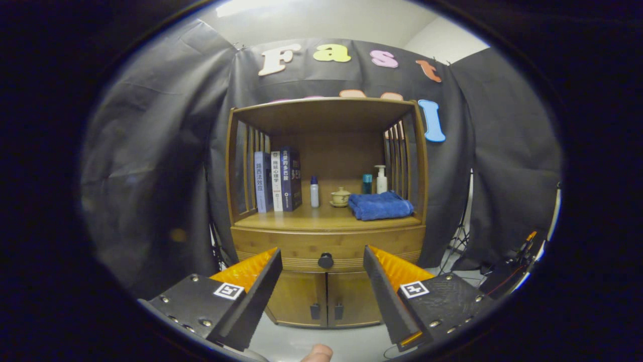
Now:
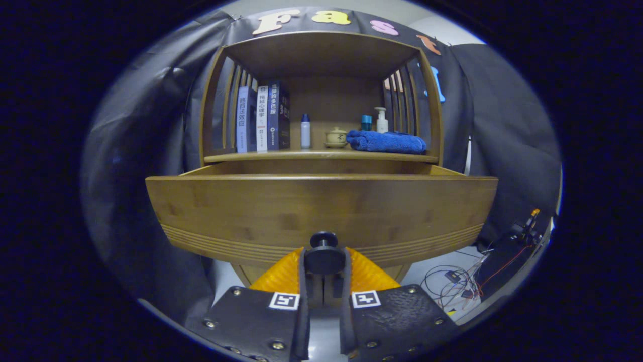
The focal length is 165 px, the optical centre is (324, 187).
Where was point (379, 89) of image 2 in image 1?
[380, 142]
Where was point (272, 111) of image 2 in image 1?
[285, 178]
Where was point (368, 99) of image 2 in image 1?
[371, 153]
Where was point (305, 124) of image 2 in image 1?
[314, 187]
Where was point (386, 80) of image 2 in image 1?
[386, 132]
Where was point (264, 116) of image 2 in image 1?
[279, 181]
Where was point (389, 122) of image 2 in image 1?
[388, 178]
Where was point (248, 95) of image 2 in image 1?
[263, 161]
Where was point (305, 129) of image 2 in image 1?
[313, 191]
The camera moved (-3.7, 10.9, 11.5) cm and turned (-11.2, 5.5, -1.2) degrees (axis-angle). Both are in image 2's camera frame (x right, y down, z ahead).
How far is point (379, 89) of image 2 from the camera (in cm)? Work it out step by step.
Match in image 1: (380, 142)
Lens distortion: too large to triangulate
Depth ~ 56.1 cm
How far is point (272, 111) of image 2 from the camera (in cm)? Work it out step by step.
Match in image 1: (285, 178)
Lens distortion: too large to triangulate
Depth ~ 42.8 cm
